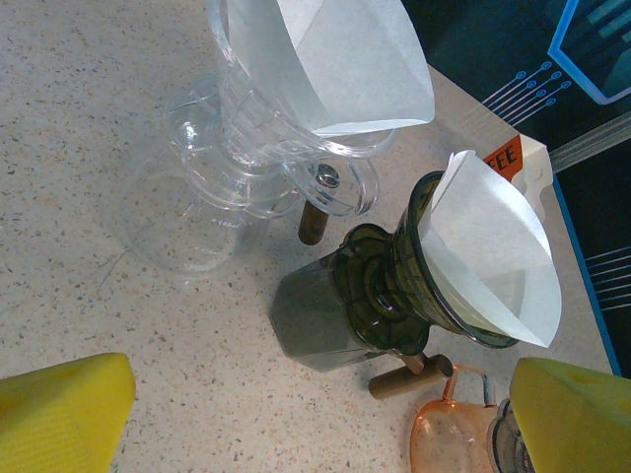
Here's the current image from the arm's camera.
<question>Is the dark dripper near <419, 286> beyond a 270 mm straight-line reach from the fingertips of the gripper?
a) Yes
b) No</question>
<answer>b)</answer>
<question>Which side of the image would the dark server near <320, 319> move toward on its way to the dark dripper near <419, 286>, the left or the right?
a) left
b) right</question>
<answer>b)</answer>
